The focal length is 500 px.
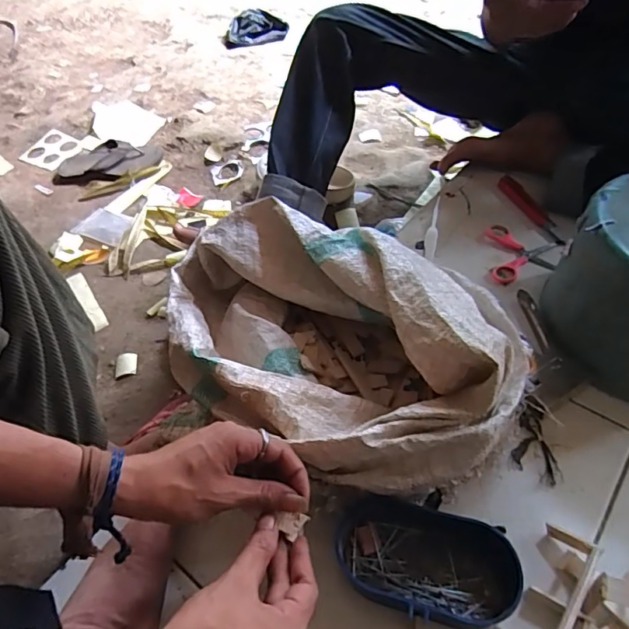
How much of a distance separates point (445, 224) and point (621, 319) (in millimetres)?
341

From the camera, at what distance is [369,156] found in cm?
110.4

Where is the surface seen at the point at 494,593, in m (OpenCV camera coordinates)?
(0.160, 0.247, 0.459)

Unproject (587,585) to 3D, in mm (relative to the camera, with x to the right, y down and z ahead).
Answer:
(232, 228, 438)

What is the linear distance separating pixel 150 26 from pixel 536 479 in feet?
6.078

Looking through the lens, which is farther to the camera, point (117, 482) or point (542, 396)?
point (542, 396)

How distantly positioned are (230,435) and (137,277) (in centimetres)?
67.9

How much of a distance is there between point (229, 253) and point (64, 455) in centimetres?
32.8

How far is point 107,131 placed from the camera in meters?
1.329

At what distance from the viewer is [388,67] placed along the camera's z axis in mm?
849

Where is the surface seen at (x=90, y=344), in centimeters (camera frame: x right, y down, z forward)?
(-27.0, 3.3, 60.2)

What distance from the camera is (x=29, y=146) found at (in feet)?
4.325

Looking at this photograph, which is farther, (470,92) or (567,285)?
(470,92)

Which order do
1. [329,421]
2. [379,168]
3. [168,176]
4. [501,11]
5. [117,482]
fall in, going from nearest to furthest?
[117,482] < [329,421] < [501,11] < [379,168] < [168,176]

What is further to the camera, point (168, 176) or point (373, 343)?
point (168, 176)

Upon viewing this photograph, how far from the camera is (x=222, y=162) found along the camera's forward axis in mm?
1195

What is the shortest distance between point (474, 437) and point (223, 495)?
0.724ft

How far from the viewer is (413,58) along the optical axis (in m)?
0.825

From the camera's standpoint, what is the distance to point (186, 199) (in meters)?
1.150

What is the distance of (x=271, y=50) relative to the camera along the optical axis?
4.919 feet

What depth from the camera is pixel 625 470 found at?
1.738ft

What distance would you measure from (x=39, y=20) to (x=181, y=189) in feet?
3.956

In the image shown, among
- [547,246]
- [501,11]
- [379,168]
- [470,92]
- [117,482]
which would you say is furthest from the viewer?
[379,168]
